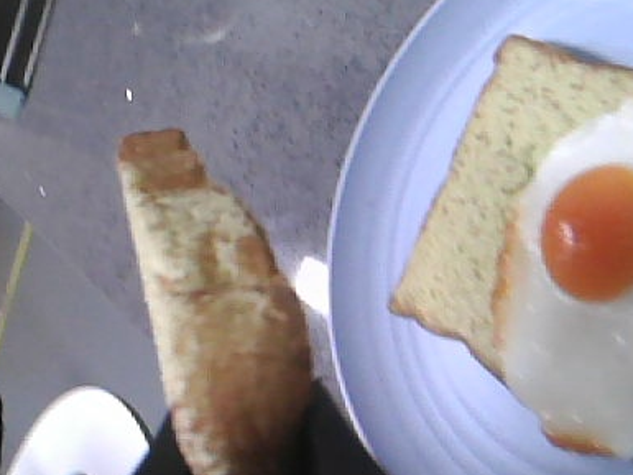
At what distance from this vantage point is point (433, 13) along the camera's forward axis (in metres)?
0.34

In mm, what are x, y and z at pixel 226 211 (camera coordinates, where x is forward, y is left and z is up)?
(118, 13, 4)

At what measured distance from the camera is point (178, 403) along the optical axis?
0.311 ft

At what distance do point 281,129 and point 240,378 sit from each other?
0.38 meters

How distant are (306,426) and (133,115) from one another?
0.57 metres

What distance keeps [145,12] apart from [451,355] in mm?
464

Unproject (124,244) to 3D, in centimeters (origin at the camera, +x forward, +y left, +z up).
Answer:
(59.3, 14.3, -0.5)

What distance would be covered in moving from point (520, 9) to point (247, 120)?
21.2 cm

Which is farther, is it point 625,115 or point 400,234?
point 400,234

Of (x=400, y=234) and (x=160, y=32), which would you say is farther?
(x=160, y=32)

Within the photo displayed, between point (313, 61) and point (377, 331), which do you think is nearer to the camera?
point (377, 331)

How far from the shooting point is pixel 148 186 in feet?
0.42

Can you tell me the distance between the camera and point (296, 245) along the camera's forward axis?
42.6 cm

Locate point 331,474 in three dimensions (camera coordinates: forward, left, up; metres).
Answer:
(0.089, -0.002, -0.026)

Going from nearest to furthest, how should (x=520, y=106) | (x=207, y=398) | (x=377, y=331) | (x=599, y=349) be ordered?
(x=207, y=398) < (x=599, y=349) < (x=520, y=106) < (x=377, y=331)

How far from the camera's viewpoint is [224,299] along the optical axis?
10.1 cm

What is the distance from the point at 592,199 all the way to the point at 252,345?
0.18 metres

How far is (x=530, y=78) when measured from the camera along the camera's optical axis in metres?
0.30

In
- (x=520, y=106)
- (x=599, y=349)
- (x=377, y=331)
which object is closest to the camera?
(x=599, y=349)

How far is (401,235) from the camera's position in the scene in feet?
1.15

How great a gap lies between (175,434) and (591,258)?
17.6 cm

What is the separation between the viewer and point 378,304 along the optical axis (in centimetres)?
35.4

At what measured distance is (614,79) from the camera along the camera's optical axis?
0.27m
